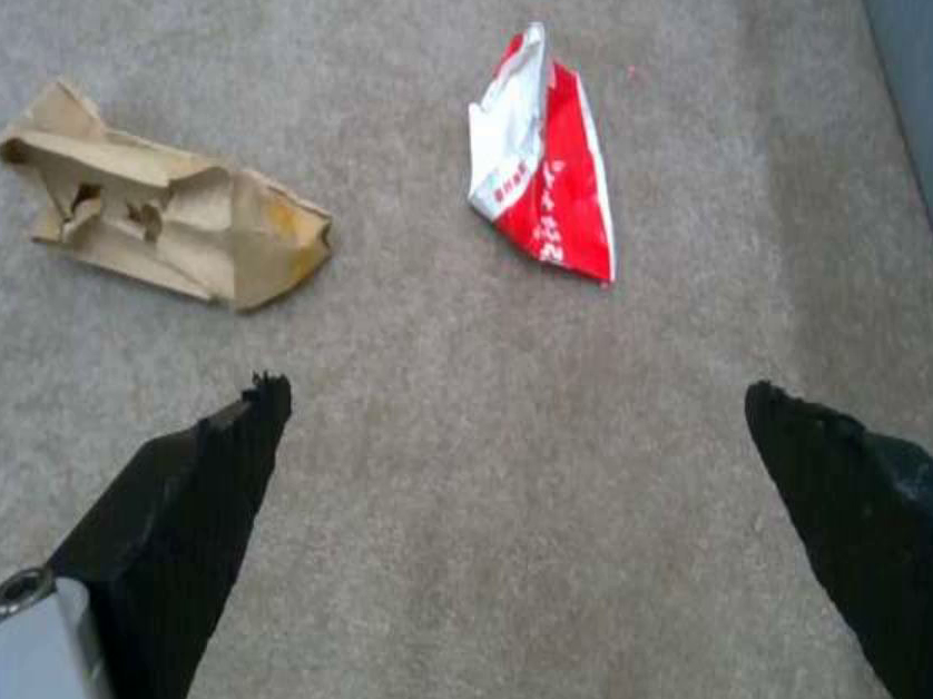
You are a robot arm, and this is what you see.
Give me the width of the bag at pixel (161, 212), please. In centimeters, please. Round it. 8 centimeters
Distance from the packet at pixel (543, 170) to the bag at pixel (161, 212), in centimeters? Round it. 24 centimeters
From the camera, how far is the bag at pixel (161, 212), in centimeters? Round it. 31 centimeters
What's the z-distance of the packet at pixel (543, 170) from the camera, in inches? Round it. 14 inches
